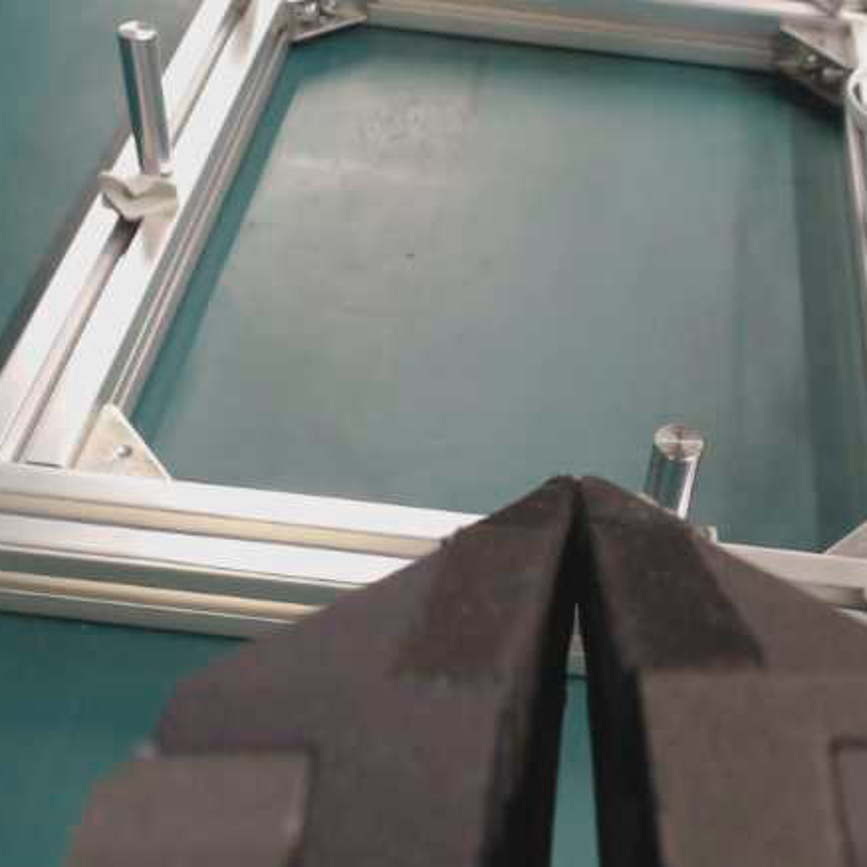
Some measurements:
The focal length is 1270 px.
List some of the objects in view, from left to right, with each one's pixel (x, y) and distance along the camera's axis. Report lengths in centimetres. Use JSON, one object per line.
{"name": "silver metal rod", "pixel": [141, 70], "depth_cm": 41.9}
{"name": "silver metal rod", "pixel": [677, 449], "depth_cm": 31.3}

